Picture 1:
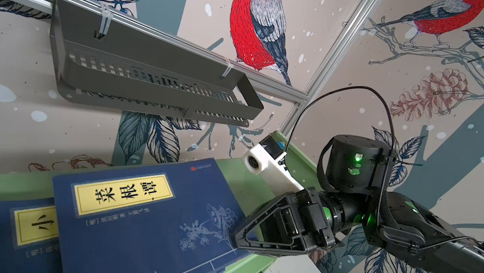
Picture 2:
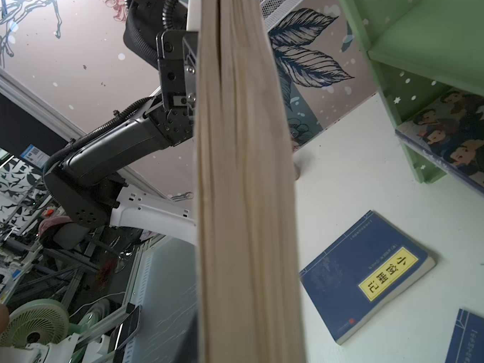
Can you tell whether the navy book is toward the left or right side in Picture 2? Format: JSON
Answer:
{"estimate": "right"}
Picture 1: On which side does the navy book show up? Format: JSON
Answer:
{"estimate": "left"}
